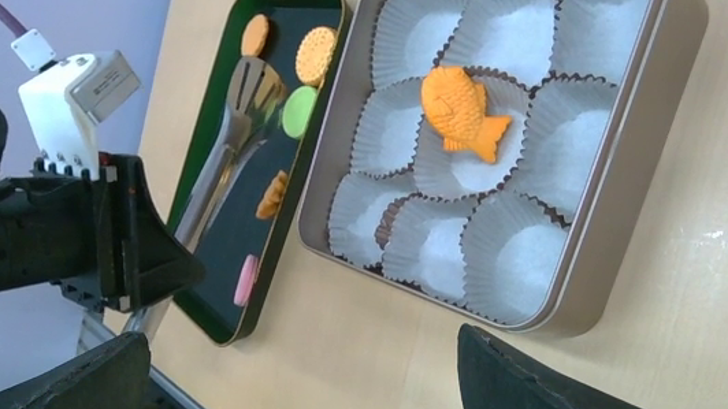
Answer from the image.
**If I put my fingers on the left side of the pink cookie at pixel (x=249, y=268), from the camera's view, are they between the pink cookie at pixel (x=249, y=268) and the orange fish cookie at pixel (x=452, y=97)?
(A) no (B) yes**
(A)

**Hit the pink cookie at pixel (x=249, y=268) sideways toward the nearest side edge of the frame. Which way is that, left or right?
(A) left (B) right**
(A)

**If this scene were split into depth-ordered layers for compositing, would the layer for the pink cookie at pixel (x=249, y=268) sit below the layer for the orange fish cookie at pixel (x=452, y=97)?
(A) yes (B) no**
(A)

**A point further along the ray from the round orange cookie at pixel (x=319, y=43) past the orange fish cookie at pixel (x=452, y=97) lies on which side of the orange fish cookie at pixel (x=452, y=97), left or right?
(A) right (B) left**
(A)

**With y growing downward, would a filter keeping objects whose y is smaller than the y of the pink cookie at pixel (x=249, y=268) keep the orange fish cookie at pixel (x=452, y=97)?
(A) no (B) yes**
(B)

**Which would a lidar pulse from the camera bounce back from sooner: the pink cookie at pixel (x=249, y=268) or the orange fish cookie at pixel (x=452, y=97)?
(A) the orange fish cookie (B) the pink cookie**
(A)

